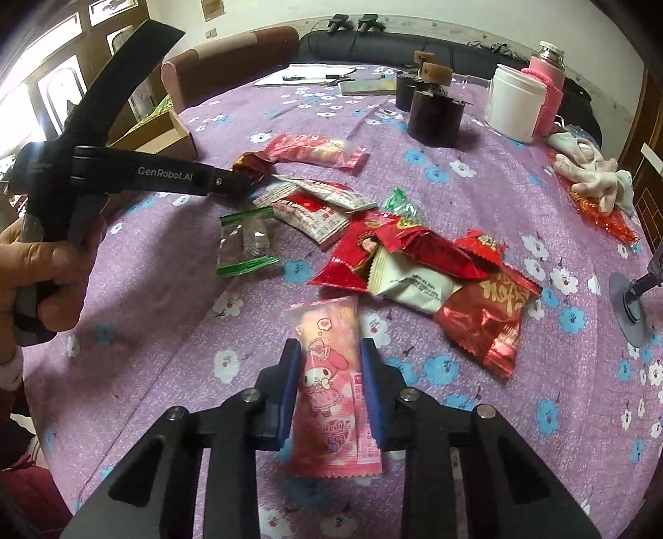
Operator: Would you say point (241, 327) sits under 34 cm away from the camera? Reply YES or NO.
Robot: YES
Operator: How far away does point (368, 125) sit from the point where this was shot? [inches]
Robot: Looks like 10 in.
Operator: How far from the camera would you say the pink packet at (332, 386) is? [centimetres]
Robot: 10 cm.
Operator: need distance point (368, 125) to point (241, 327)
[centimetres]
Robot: Close to 26 cm.
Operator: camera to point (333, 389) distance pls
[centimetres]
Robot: That's 10 cm.
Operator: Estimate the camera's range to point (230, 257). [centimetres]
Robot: About 15 cm from the camera.
